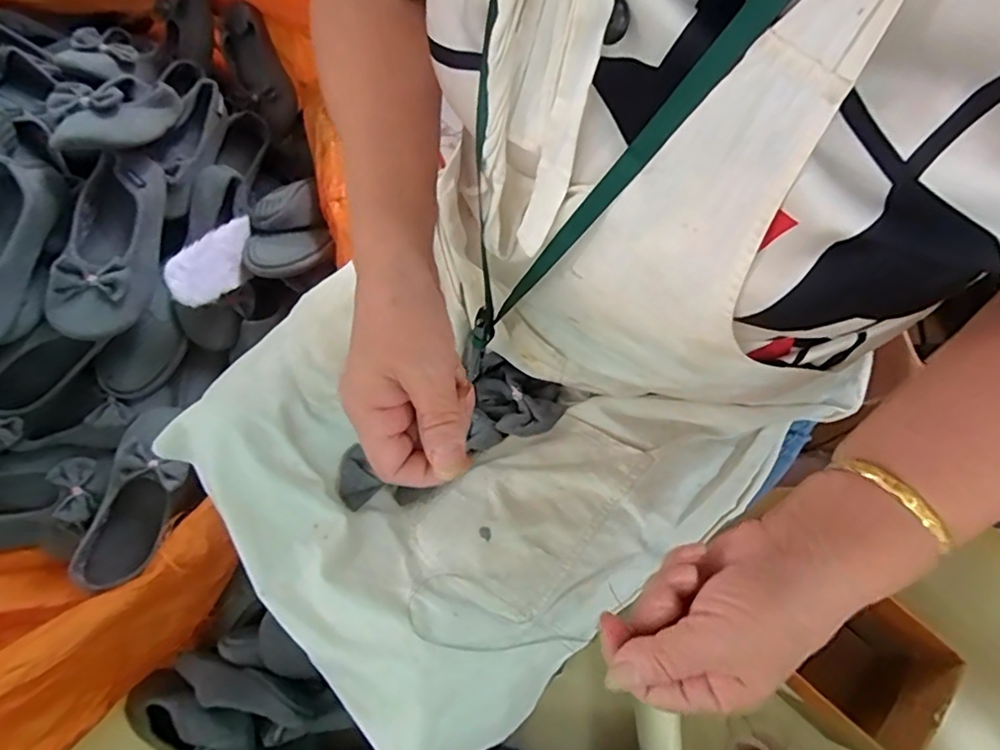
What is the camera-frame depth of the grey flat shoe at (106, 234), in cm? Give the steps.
Opposite edges: (142, 151), (70, 338)
Physical span across the line of sight ≈ 23.3 cm
Span in pixels = √((142 - 70)² + (338 - 151)²) = 200 px
Focal length ≈ 580 px
Depth = focal length × physical span / span in pixels = 580 × 23.3 / 200 = 67.6 cm
